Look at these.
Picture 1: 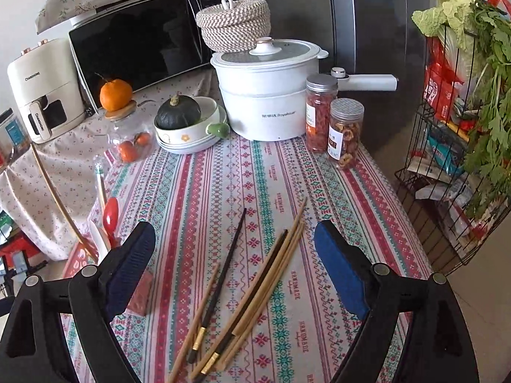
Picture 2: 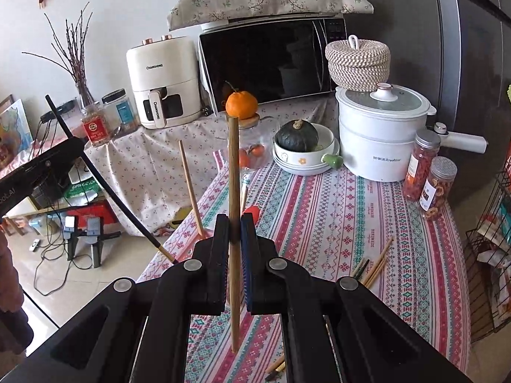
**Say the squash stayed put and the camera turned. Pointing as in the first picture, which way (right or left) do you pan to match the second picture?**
left

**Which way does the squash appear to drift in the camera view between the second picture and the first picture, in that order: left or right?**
left

